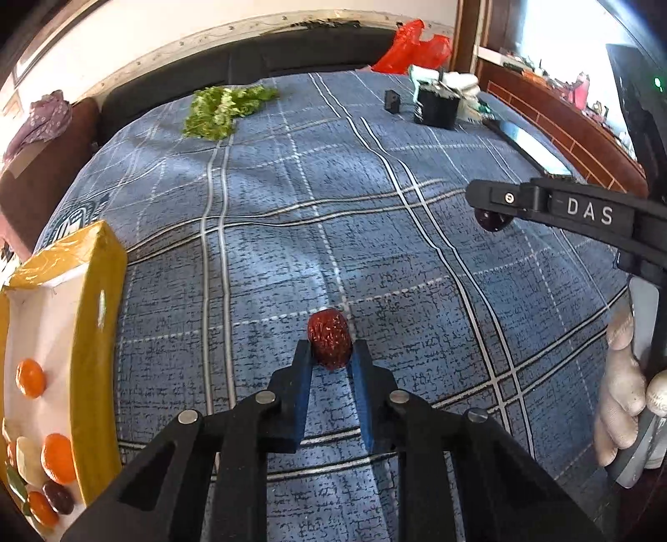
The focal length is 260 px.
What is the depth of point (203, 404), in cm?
11.3
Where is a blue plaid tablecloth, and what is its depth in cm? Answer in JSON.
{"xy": [292, 250], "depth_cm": 16.2}
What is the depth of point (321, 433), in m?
0.107
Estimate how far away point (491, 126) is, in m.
0.284
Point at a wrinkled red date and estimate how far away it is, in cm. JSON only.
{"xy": [329, 343], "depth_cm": 11.8}
